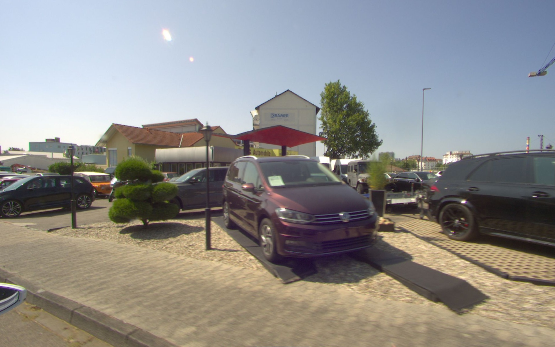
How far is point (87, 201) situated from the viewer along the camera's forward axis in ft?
43.8

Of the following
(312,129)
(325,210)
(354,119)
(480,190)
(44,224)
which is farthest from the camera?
(312,129)

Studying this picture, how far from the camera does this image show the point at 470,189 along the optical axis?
5.62m

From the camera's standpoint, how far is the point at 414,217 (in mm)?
9421

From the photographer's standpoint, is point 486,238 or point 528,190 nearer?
point 528,190

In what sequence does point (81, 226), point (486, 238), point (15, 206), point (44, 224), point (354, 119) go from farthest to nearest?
point (354, 119)
point (15, 206)
point (44, 224)
point (81, 226)
point (486, 238)

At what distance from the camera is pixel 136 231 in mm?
6839

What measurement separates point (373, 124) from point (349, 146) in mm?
5685

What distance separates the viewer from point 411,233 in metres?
6.10

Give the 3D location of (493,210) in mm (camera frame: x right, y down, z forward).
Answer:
(3956, 557, 5198)

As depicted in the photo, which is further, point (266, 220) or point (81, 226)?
point (81, 226)

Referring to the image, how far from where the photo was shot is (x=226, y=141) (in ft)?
134

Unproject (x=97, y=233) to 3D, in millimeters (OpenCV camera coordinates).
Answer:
(-4457, 1305, 7031)

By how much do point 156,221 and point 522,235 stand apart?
289 inches

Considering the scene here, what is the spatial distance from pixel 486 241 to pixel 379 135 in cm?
4853

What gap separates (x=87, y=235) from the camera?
7015 mm

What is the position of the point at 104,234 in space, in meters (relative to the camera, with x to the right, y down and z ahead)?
(-4.18, 1.30, 6.86)

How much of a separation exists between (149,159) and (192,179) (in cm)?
2635

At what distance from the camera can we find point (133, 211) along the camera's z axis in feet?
20.7

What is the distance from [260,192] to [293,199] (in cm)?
84

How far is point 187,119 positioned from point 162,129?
255 inches

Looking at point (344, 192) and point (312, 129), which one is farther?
point (312, 129)

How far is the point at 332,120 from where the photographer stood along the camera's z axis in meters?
48.5
